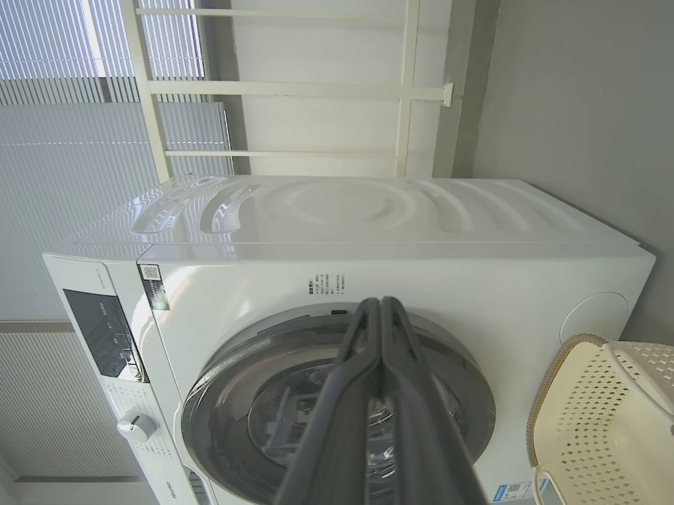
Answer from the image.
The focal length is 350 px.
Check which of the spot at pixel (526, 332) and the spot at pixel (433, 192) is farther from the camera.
spot at pixel (433, 192)
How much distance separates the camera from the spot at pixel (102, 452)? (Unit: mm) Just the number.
1568
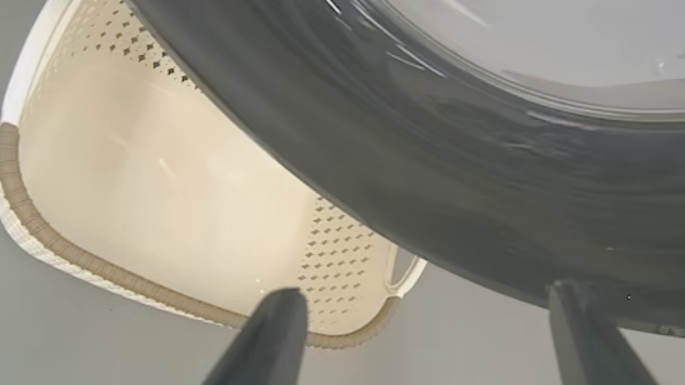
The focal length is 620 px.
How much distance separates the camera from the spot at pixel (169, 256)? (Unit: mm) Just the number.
516
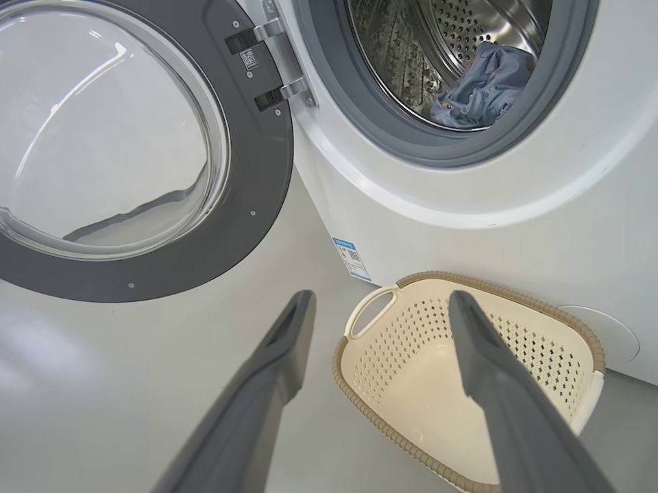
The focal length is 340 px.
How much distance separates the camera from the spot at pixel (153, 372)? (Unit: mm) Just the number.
768
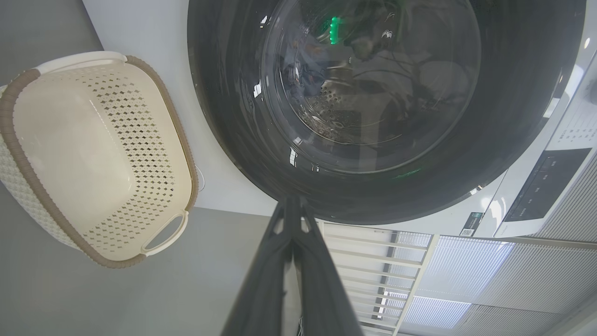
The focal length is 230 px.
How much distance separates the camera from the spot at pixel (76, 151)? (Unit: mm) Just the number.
358
